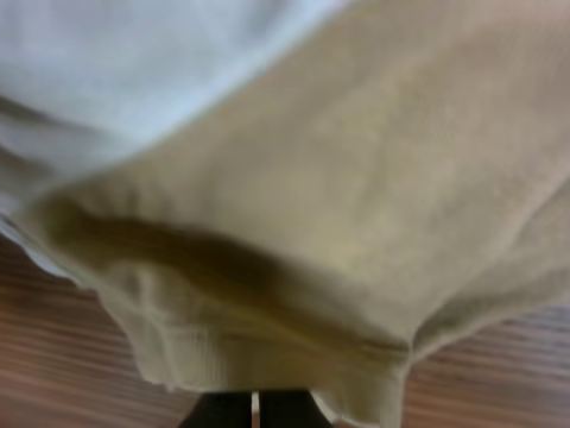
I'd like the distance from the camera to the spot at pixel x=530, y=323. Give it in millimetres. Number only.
96

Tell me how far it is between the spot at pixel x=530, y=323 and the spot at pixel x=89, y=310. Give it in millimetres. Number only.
135

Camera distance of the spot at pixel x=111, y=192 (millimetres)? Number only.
95

